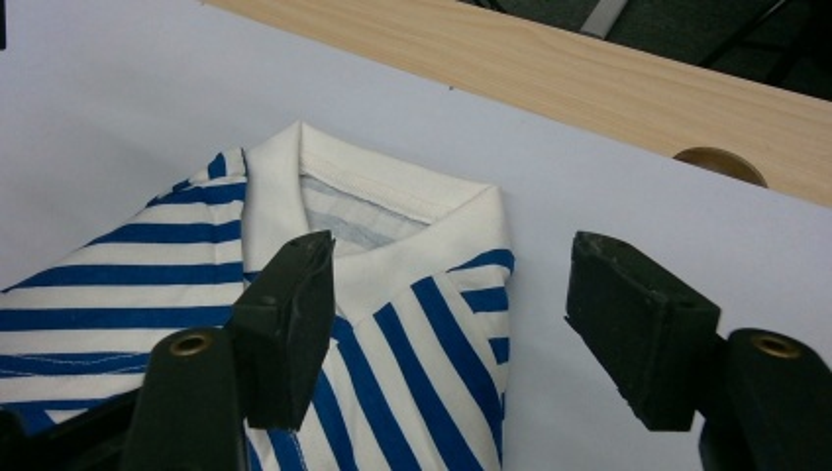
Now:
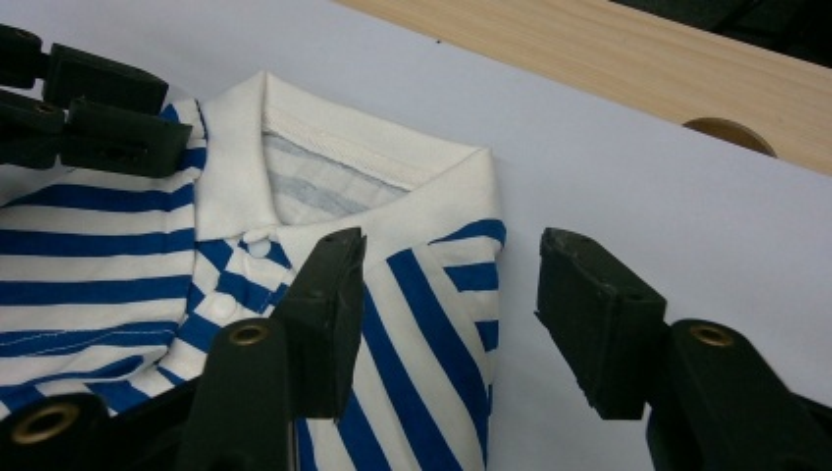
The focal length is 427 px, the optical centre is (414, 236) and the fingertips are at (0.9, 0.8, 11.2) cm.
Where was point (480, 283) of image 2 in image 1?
[491, 305]
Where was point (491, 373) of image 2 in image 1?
[504, 383]
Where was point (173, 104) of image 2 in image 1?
[223, 153]
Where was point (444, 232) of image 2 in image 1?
[460, 261]
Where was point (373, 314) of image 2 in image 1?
[400, 333]
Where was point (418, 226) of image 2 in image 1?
[438, 256]
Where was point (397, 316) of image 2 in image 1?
[421, 335]
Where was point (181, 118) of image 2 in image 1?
[227, 163]
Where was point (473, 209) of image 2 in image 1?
[485, 239]
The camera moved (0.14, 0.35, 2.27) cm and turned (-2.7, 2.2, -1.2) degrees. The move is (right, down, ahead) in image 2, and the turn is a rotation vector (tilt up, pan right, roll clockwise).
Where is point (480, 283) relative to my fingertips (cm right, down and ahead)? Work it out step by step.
Match in image 1: (491, 305)
Lens distortion: small
With the camera's turn undone = (491, 305) rotated by (2.7, -2.2, 1.2) degrees = (473, 286)
Parallax in x = 473 - 480 = -7 px, too small to triangulate
Depth by eye ≈ 13.4 cm
Right of the camera = (x - centre x) × depth / focal length = (480 - 414) × 13.4 / 427 = 2.1 cm
Down from the camera = (y - centre y) × depth / focal length = (283 - 236) × 13.4 / 427 = 1.5 cm
Offset = (right, down, depth) - fingertips = (2.1, 1.5, 13.4) - (0.9, 0.8, 11.2) = (1.2, 0.7, 2.2) cm
Would closing now pinch that exact spot? no
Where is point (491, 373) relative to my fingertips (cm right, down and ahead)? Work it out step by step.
Match in image 1: (504, 383)
Lens distortion: small
With the camera's turn undone = (504, 383) rotated by (2.7, -2.2, 1.2) degrees = (483, 362)
Parallax in y = 362 - 373 = -11 px
Pixels from centre = 362 - 236 = 126 px
Depth = (focal length × move down - pixels from centre × move ahead) / parallax = (427 × 0.35 - 126 × 2.27) / (-11) = (149.45 - 286.02) / (-11) = -136.57 / (-11) = 12.4 cm
Right of the camera = (x - centre x) × depth / focal length = (491 - 414) × 12.4 / 427 = 2.2 cm
Down from the camera = (y - centre y) × depth / focal length = (373 - 236) × 12.4 / 427 = 4.0 cm
Offset = (right, down, depth) - fingertips = (2.2, 4.0, 12.4) - (0.9, 0.8, 11.2) = (1.3, 3.2, 1.2) cm
Would closing now pinch that exact spot? no
